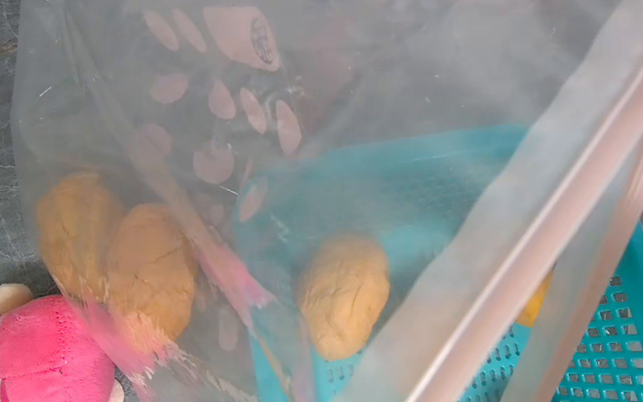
- the pink striped plush toy at (25, 381) depth (centimeters): 23.9
- the surface at (590, 357) depth estimate (centimeters): 28.6
- the surface at (56, 373) distance from lens (centimeters): 24.6
- the surface at (607, 306) camera depth (centimeters): 27.4
